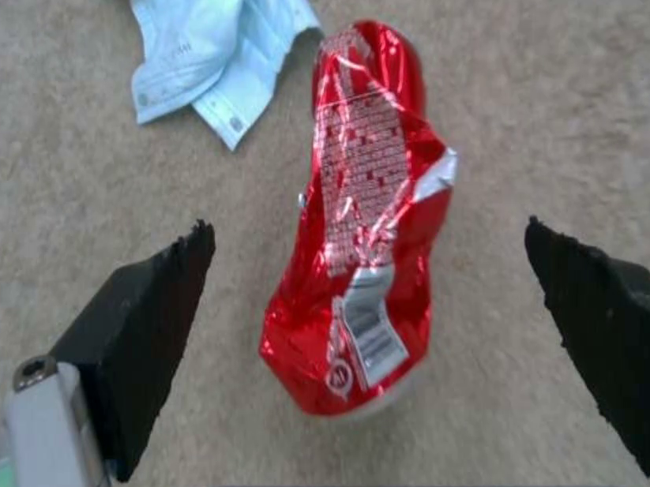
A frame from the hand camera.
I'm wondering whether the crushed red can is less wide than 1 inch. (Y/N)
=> N
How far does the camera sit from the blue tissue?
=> 8.3 inches
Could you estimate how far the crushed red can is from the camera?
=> 5.3 inches
